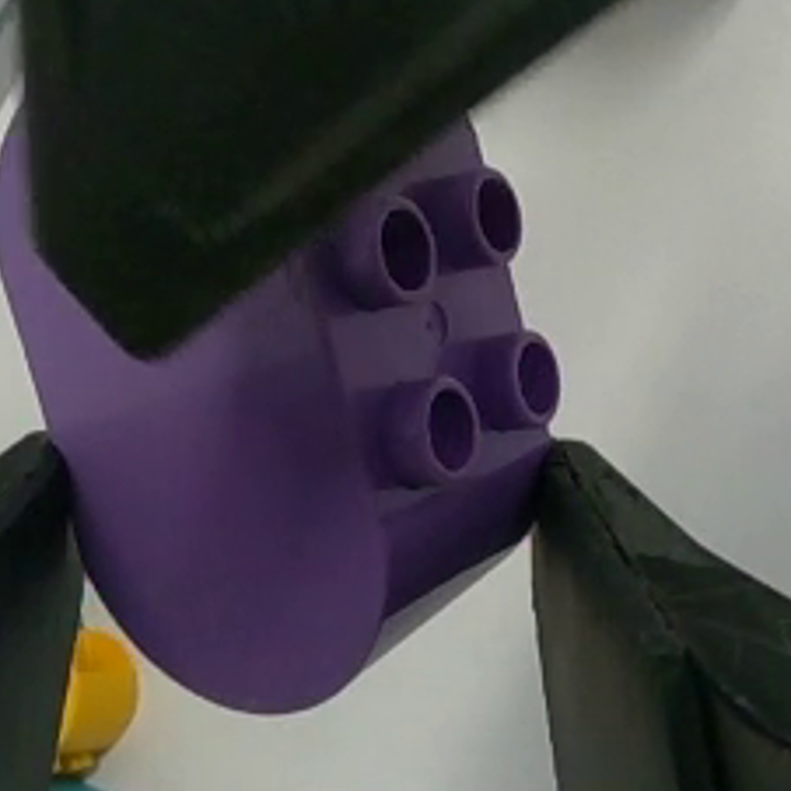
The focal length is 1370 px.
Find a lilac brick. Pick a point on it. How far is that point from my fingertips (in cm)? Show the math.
Where the fingertips would meet: pixel (302, 473), depth ≈ 14.9 cm
Lilac brick: pixel (302, 477), depth ≈ 12.2 cm
Forward = object depth − fingertip depth = 12.2 − 14.9 = -2.7 cm
Right of the fingertips ≈ 0.1 cm
Down from the fingertips ≈ -0.3 cm
Total distance = √(forward² + right² + down²) = √((-2.7)² + 0.1² + (-0.3)²) = 2.7 cm
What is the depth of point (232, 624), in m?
0.133
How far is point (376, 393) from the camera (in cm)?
11.9
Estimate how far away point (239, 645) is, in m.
0.133
